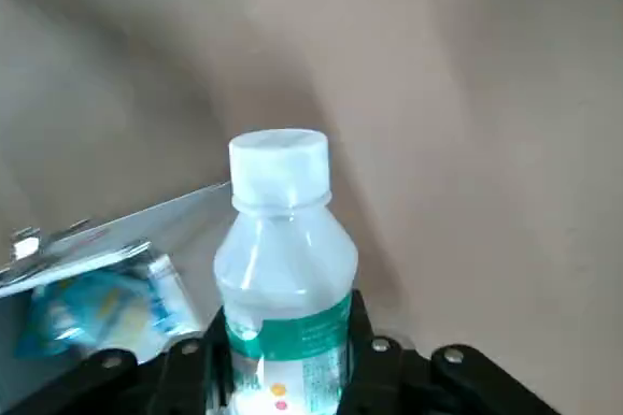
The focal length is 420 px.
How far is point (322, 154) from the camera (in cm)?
12.1
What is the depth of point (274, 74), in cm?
29.4
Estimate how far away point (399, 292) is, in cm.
31.6
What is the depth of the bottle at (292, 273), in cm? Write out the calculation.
True span ≈ 4.2 cm
Edge pixels: (214, 273), (355, 273)
Span in pixels = 355 − 214 = 141 px
Distance = focal length × true span / span in pixels = 420 × 4.2 / 141 = 12.5 cm
